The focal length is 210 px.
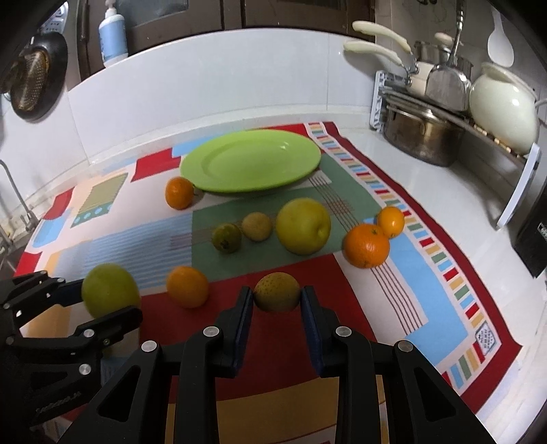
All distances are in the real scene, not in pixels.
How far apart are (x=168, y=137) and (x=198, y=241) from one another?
0.299 m

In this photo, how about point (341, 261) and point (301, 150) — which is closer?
point (341, 261)

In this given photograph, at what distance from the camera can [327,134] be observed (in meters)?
0.407

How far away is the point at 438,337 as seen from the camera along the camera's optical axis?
124 millimetres

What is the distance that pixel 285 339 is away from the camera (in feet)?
0.463

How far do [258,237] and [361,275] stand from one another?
101mm

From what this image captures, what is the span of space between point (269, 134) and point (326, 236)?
0.283 m

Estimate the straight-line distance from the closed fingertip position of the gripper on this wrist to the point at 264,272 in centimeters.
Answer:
5.5

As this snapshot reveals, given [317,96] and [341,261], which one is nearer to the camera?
[341,261]

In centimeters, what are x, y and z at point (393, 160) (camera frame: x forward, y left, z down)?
(34.3, -22.5, -14.5)

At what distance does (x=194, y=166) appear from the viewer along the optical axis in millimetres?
301

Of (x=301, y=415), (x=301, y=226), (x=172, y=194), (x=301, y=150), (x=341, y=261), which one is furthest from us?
(x=301, y=150)

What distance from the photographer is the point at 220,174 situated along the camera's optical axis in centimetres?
29.7

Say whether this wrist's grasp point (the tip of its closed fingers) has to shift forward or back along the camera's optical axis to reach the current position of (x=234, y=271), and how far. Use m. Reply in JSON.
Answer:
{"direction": "forward", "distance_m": 0.056}

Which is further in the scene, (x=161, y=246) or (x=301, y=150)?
(x=301, y=150)

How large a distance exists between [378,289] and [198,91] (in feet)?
1.475

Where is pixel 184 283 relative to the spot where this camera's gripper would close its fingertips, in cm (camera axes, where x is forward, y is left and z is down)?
(1.5, 7.0, 0.0)

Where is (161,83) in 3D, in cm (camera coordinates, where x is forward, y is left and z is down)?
(29.1, 22.9, -30.1)

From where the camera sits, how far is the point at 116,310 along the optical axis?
0.103 meters

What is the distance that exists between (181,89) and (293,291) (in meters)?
0.430

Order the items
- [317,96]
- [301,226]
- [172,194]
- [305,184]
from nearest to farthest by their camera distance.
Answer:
[301,226] < [172,194] < [305,184] < [317,96]

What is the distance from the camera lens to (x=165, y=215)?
0.804ft

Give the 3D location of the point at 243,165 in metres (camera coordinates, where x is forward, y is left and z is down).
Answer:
(0.314, 0.051, -0.109)

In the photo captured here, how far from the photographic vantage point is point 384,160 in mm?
340

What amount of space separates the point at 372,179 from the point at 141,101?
0.463 metres

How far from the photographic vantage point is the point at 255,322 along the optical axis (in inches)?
5.94

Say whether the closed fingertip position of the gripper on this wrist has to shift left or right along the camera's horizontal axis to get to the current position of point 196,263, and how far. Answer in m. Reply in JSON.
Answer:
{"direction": "left", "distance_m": 0.078}
